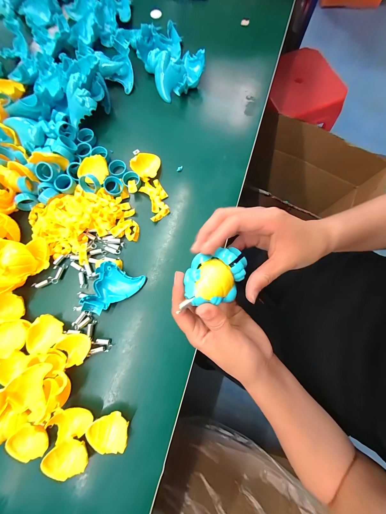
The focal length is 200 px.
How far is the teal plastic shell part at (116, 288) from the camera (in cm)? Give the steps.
Edges: (112, 262), (86, 311)
Real span ≈ 7.1 cm
Span in pixels = sqrt((112 - 86)^2 + (311 - 262)^2) = 55 px
Depth = focal length * real span / span in pixels = 200 * 7.1 / 55 = 25.8 cm
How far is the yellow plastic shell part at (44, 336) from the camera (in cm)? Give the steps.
Edges: (44, 314), (44, 353)
Real span ≈ 4.9 cm
Span in pixels = 353 - 314 = 39 px
Depth = focal length * real span / span in pixels = 200 * 4.9 / 39 = 25.1 cm
